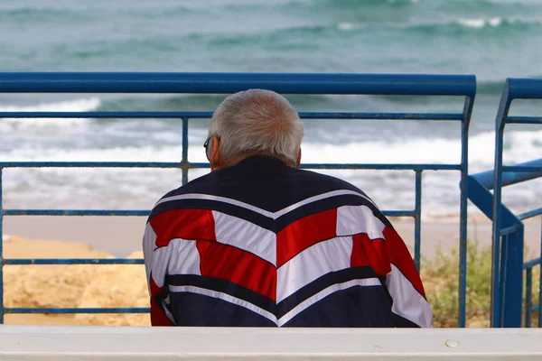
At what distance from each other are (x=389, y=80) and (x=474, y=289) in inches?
257

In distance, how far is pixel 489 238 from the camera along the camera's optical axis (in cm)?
1731

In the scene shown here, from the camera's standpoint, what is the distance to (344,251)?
321 cm

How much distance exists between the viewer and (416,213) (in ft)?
16.1

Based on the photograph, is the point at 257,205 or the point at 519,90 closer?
the point at 257,205

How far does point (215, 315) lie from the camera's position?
309 centimetres

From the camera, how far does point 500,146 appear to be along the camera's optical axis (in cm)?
469

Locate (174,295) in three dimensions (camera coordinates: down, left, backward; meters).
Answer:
(0.24, 0.20, -3.29)

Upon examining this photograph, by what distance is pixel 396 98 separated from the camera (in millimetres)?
30734

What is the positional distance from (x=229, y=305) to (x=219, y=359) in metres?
1.47

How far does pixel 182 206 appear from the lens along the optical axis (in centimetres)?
344

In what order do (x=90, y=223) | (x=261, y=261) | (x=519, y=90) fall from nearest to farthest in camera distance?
1. (x=261, y=261)
2. (x=519, y=90)
3. (x=90, y=223)

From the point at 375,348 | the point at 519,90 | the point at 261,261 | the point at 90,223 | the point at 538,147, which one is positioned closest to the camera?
the point at 375,348

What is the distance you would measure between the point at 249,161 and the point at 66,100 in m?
28.3

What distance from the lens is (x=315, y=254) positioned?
10.3 feet

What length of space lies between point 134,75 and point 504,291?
53.3 inches

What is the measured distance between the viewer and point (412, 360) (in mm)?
1616

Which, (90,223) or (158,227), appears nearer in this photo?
(158,227)

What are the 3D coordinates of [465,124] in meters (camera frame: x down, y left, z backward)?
(-0.17, -0.60, -4.81)

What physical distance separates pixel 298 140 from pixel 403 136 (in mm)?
23014

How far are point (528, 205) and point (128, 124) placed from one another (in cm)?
957

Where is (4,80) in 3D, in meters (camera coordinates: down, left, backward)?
(-0.30, 0.81, -4.73)
